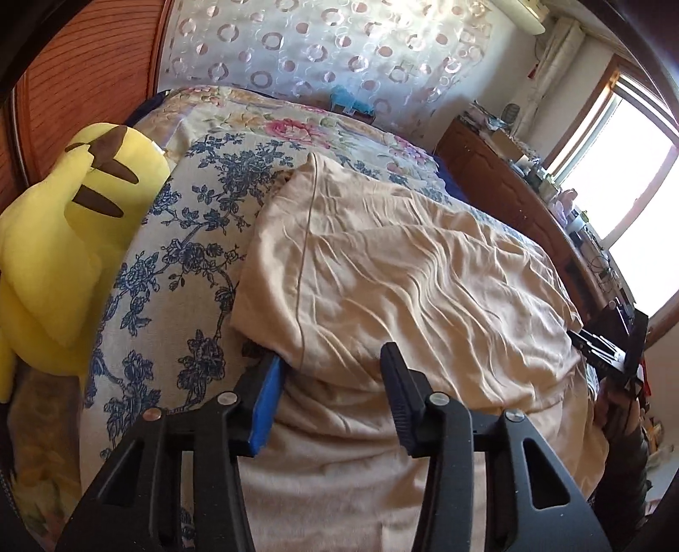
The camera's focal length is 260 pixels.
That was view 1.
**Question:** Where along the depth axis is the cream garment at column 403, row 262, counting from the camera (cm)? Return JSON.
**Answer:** {"estimate_cm": 17.0}

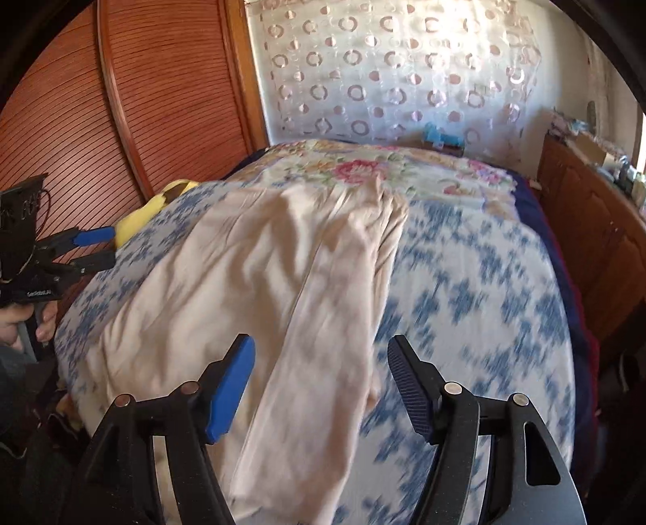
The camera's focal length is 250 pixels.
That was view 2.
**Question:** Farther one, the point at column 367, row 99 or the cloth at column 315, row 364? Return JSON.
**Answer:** {"estimate": "point at column 367, row 99"}

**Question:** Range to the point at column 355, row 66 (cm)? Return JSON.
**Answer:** {"estimate_cm": 138.9}

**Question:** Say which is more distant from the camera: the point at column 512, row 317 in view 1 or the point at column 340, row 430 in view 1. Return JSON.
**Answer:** {"estimate": "point at column 512, row 317 in view 1"}

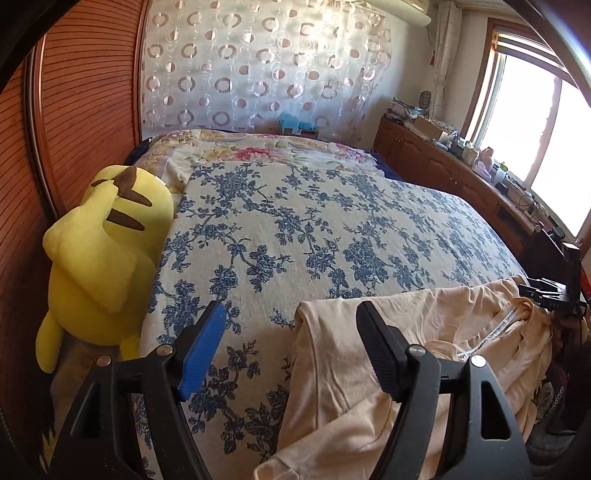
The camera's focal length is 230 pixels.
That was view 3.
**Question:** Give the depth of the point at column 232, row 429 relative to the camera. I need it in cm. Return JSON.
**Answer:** {"estimate_cm": 10.7}

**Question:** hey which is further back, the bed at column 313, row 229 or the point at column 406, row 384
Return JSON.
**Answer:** {"estimate": "bed at column 313, row 229"}

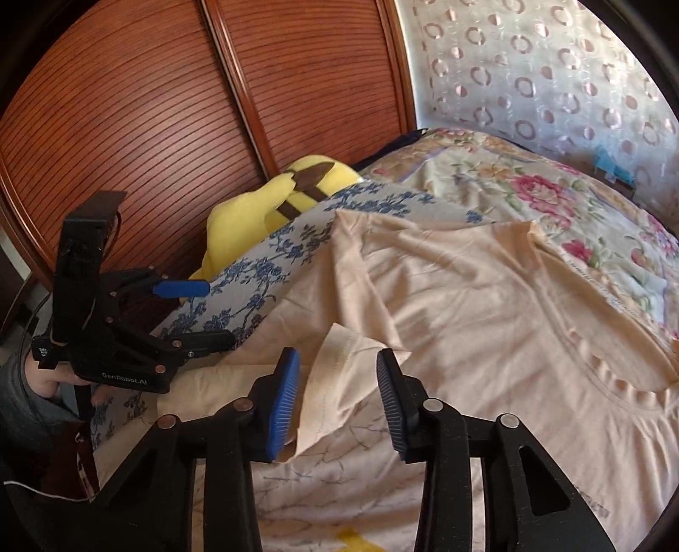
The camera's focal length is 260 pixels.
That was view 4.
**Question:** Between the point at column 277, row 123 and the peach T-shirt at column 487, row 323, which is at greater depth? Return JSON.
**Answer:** {"estimate": "point at column 277, row 123"}

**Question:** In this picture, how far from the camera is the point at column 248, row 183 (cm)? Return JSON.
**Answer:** {"estimate_cm": 69.3}

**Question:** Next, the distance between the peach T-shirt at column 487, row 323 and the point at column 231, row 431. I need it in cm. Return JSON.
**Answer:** {"estimate_cm": 15.6}

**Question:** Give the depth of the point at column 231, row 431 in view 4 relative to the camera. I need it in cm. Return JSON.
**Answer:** {"estimate_cm": 6.4}

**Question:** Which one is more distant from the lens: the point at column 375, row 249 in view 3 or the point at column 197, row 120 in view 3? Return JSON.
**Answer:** {"estimate": "point at column 197, row 120 in view 3"}

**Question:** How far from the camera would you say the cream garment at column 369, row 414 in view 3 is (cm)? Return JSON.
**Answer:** {"estimate_cm": 10.1}

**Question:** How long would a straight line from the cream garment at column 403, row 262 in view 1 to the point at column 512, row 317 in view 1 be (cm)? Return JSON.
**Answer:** {"estimate_cm": 13.3}

